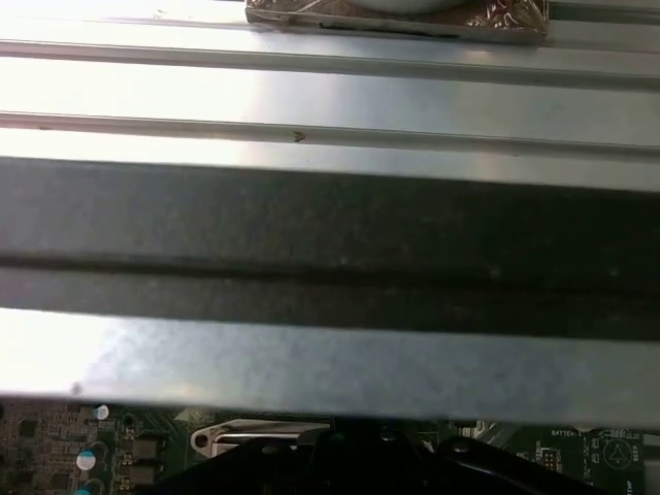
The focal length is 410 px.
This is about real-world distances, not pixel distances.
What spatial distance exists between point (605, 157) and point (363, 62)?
0.139m

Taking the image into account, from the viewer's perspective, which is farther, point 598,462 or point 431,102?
point 431,102

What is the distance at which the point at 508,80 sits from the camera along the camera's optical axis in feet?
0.721

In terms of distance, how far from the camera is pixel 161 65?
0.717ft

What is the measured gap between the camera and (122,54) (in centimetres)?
22.0

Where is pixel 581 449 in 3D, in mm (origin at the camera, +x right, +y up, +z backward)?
(109, -85, -174)

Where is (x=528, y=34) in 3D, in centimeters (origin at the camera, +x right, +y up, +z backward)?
(10.6, 11.5, -21.4)

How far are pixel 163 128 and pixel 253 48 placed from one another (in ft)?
0.211

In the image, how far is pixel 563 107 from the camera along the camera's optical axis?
21.7 centimetres

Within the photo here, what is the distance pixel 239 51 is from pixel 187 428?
0.189m

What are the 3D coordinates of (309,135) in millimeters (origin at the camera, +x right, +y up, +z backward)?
(-10, 63, -221)

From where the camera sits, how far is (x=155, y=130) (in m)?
0.218

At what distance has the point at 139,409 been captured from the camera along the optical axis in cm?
17.4

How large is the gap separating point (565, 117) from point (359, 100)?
0.110 m

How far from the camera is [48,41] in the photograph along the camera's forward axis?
21.7 centimetres

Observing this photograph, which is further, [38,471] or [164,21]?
[164,21]

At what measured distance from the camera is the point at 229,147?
0.710 ft

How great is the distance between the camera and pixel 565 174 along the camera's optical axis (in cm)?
21.4

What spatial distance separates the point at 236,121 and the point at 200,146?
0.077 feet

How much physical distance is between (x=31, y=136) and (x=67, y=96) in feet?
0.093

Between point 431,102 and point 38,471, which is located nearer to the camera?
point 38,471
